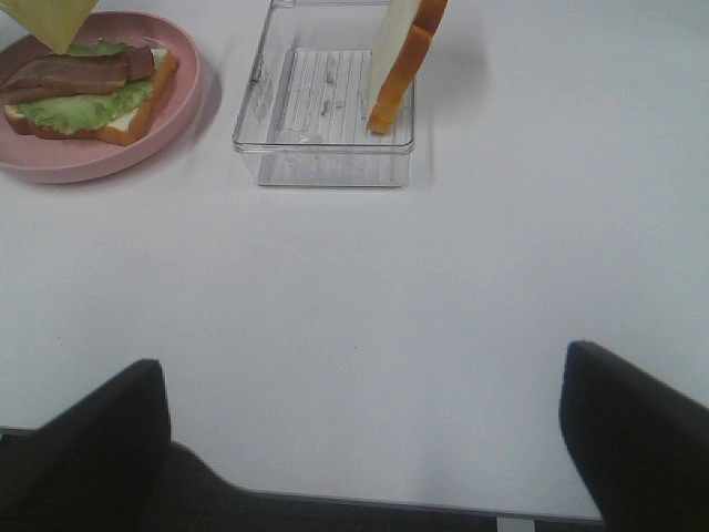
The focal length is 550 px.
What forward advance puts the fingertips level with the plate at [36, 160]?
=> 35.4 cm.
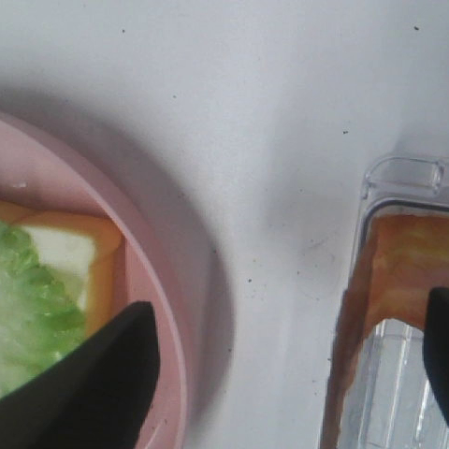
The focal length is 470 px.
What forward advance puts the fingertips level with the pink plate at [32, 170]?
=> 8.9 cm.
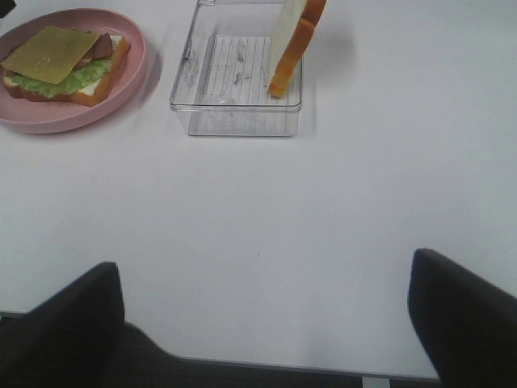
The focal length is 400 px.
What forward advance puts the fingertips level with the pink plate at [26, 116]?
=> 35.4 cm.
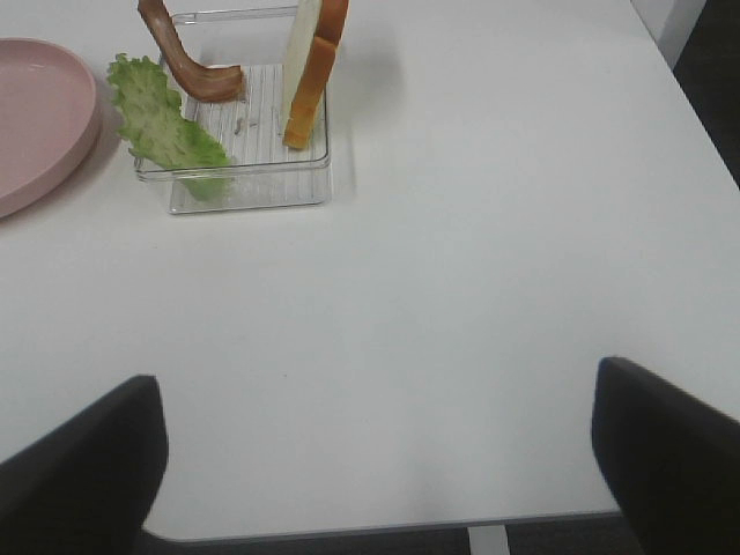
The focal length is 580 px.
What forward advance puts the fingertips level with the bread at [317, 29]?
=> 30.4 cm.
